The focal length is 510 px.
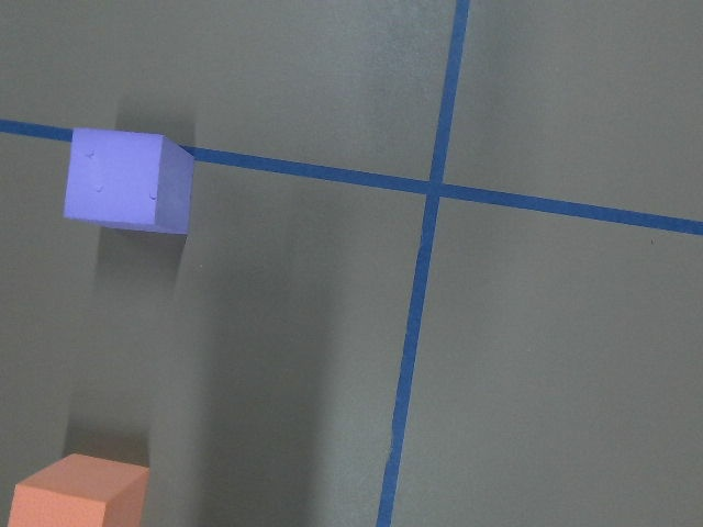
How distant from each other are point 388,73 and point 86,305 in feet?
0.96

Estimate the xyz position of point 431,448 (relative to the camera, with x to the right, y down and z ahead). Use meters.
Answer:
(0.059, 0.138, 0.374)

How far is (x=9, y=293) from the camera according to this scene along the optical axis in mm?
389

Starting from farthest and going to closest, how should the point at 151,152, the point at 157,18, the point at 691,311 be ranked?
the point at 157,18 > the point at 691,311 > the point at 151,152

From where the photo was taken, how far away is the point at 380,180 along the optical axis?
38.6 centimetres

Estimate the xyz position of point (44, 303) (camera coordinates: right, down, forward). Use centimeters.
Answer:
(-23.6, 3.2, 38.8)

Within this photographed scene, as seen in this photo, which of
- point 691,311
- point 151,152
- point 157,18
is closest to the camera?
point 151,152

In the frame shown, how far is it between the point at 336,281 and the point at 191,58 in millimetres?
208

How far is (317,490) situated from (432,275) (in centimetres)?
18.1

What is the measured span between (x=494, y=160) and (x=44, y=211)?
349 millimetres

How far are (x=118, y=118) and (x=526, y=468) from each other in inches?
16.06

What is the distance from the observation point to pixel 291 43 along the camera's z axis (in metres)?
0.39

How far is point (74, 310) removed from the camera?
387 millimetres

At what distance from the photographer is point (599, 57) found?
386 mm

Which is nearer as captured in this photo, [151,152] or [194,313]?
[151,152]

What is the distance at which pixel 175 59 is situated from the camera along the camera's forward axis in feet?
1.30

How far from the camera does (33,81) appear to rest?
0.40m

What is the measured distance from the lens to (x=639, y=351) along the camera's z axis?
373 mm

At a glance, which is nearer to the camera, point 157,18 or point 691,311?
point 691,311

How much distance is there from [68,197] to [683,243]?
1.430ft

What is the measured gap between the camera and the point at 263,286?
0.38 meters

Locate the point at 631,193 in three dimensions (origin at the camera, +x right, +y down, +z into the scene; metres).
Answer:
(0.209, -0.051, 0.379)
